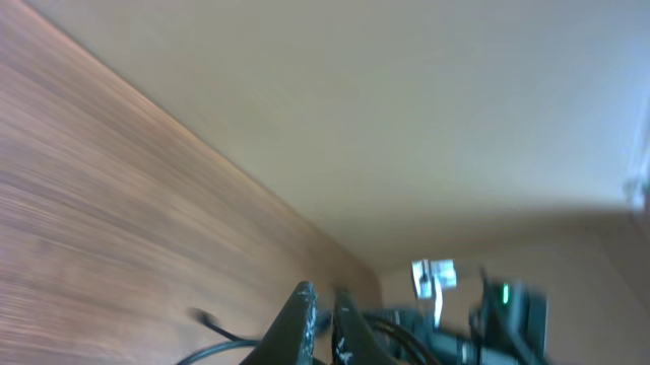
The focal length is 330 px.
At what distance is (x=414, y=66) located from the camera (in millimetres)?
515

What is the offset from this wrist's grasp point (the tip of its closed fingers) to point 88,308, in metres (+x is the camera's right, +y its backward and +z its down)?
(-0.275, -0.285, 0.112)

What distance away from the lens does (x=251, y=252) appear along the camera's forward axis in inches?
25.45

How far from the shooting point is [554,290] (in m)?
0.861

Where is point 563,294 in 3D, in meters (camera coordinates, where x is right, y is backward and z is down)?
(0.616, -0.846, 0.288)

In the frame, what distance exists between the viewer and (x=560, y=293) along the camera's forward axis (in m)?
0.851

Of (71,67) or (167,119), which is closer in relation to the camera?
(71,67)

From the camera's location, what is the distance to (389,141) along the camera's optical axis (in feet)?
2.121

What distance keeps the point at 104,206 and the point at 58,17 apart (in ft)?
0.894

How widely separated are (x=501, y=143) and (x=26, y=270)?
750 millimetres

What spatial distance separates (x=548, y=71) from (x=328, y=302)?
0.666 meters

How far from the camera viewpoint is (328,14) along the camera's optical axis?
45.2cm

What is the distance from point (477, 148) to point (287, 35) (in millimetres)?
431

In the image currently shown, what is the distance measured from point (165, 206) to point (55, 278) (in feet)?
0.573

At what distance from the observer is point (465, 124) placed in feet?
2.004

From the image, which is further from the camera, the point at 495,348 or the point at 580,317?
the point at 580,317

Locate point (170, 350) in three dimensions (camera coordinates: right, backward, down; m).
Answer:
(-0.212, -0.444, 0.227)

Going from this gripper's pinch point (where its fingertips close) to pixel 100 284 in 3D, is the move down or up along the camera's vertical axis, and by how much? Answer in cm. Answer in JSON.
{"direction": "down", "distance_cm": 8.9}

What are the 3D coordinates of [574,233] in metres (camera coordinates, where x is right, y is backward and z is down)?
(0.687, -0.902, 0.139)

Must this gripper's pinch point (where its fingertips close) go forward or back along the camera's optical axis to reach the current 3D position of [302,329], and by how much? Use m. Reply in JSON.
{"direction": "back", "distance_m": 0.028}

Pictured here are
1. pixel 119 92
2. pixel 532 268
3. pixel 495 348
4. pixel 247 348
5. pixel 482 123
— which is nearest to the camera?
pixel 495 348

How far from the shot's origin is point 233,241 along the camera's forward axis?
617 mm

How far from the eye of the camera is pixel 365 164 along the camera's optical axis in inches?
27.48

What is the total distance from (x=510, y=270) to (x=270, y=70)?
0.868 metres

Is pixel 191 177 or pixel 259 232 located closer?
pixel 191 177

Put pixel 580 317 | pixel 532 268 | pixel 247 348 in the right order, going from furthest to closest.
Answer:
pixel 532 268 > pixel 580 317 > pixel 247 348

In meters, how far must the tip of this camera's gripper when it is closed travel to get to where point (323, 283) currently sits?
0.770
